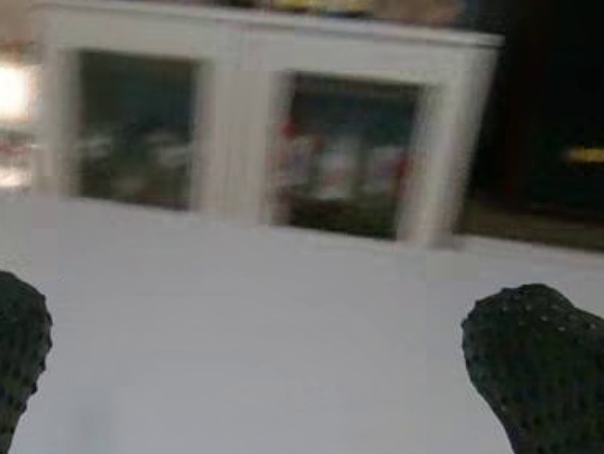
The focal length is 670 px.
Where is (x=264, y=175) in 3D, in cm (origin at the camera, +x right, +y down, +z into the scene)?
(-6.5, -8.3, 109.5)

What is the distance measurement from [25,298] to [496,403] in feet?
0.236

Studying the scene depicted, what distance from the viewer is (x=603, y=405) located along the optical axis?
80 mm

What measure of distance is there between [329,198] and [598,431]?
1.056m

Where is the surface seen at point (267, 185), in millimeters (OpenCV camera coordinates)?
(-60, -68, 1104)

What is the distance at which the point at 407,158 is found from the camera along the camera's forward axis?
1.104 meters

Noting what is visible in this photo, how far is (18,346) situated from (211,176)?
3.353ft

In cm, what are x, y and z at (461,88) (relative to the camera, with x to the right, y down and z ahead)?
(23.2, -20.4, 103.1)

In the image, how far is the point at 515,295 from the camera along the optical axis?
0.101 meters

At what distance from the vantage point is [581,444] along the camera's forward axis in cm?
8.3

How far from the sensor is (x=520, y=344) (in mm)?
95

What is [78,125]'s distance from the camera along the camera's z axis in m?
1.097

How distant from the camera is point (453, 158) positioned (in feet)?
3.499

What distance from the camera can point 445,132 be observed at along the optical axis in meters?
1.053

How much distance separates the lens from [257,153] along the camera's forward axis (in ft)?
3.561
